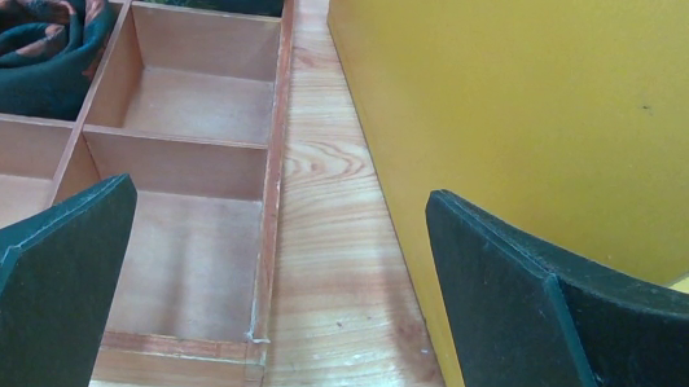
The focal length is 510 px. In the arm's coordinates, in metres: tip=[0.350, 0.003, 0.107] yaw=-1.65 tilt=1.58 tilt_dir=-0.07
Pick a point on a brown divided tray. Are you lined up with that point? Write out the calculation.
Brown divided tray: at (184, 113)
Going straight down, the gripper lands at: (272, 267)
Gap right in the image ≈ -0.052 m
Gap up in the image ≈ 0.109 m
Image right, in the arm's axes = (cos(yaw), sin(yaw)) = (cos(-1.65), sin(-1.65)) = (-0.079, -0.997)
Image up, in the arm's axes = (-sin(yaw), cos(yaw)) = (0.997, -0.079)
Move = gap right * image right + gap up * image up = -0.052 * (-0.079, -0.997) + 0.109 * (0.997, -0.079) = (0.113, 0.043) m
Target = tip + move = (0.350, 0.003) + (0.113, 0.043) = (0.463, 0.046) m
Distance to move = sqrt(0.113^2 + 0.043^2) = 0.121 m
Lined up (within 0.02 m)? 0.121 >= 0.02, so no
